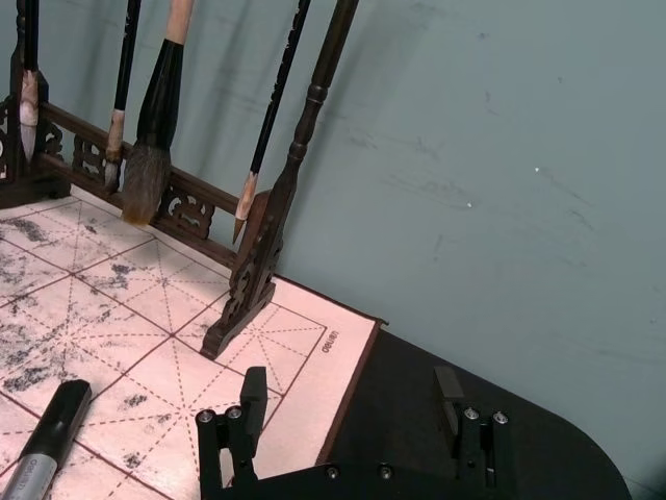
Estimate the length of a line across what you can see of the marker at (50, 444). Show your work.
Real span ≈ 2.0 cm
Opposite edges: (32, 433), (67, 454)
Span in pixels = √((67 - 32)² + (454 - 433)²) = 41 px
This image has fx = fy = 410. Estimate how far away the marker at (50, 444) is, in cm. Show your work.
Depth = focal length × real span / span in pixels = 410 × 2.0 / 41 = 20.0 cm
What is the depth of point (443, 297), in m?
0.408
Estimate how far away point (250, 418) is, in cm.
13.8
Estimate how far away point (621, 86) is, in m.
0.312
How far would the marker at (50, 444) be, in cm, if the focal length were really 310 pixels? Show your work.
Depth = focal length × real span / span in pixels = 310 × 2.0 / 41 = 15.1 cm
